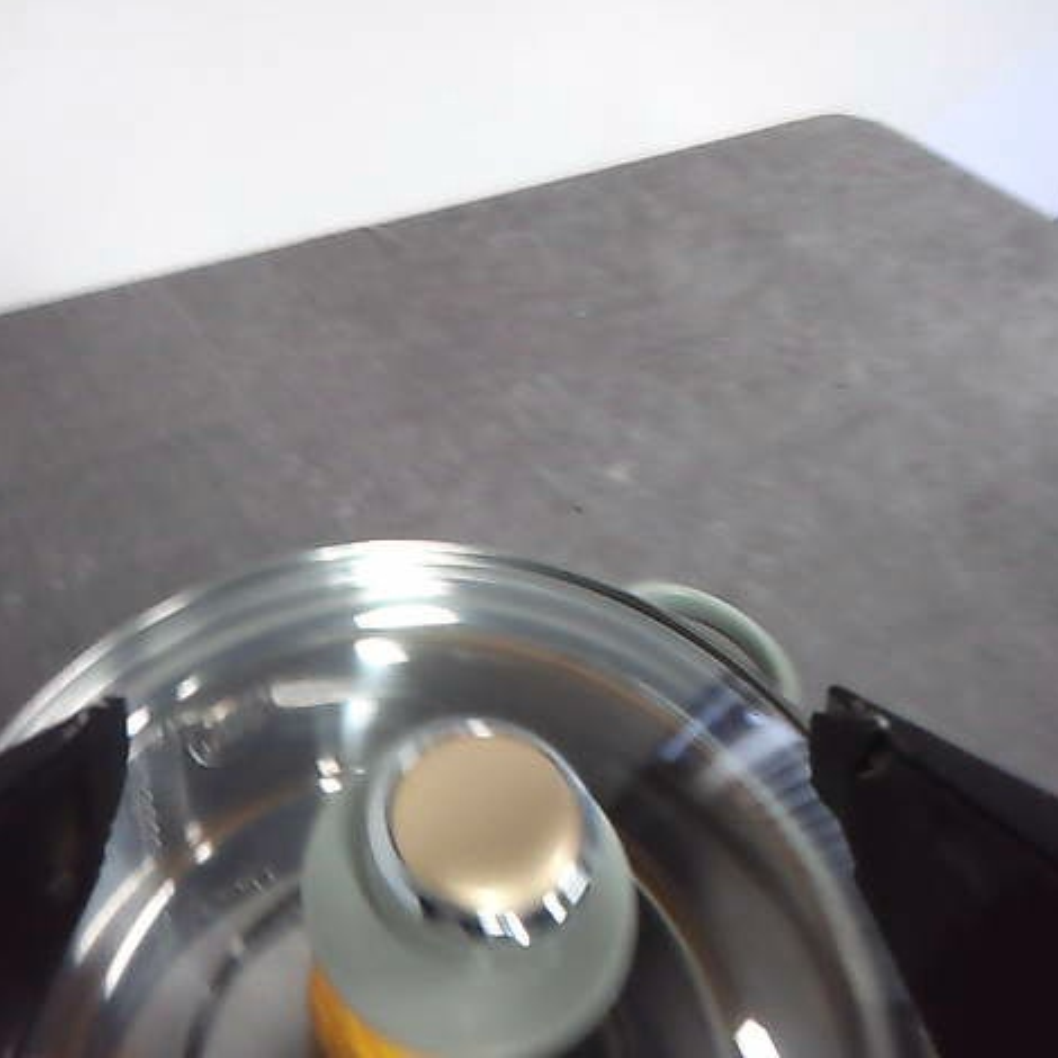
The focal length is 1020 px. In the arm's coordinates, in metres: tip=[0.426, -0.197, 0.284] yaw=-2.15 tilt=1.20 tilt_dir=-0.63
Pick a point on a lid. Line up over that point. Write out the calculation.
Lid: pixel (275, 685)
Going straight down, the gripper lands at: (422, 1046)
Offset right in the image: about -0.045 m
Offset up in the image: about 0.113 m
Image right, in the arm's axes = (cos(yaw), sin(yaw)) = (cos(-2.15), sin(-2.15)) = (-0.547, -0.837)
Image up, in the arm's axes = (-sin(yaw), cos(yaw)) = (0.837, -0.547)
Move = offset right * image right + offset up * image up = -0.045 * (-0.547, -0.837) + 0.113 * (0.837, -0.547) = (0.119, -0.024) m
New position = tip + move = (0.426, -0.197) + (0.119, -0.024) = (0.545, -0.221) m
Length of the move = sqrt(0.119^2 + (-0.024)^2) = 0.121 m
Lined up before moving (within 0.02 m)? 0.121 >= 0.02, so no
